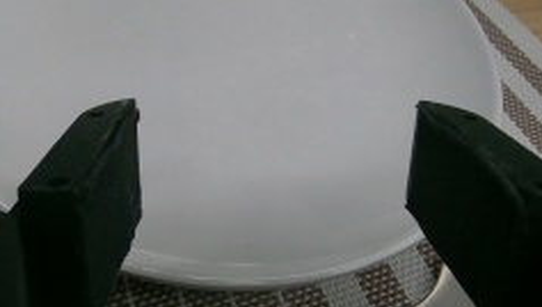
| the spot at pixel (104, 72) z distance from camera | 16.6cm. |
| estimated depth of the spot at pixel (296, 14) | 20.4cm. |
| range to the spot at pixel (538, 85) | 21.4cm. |
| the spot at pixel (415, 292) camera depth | 14.9cm. |
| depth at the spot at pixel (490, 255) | 7.8cm. |
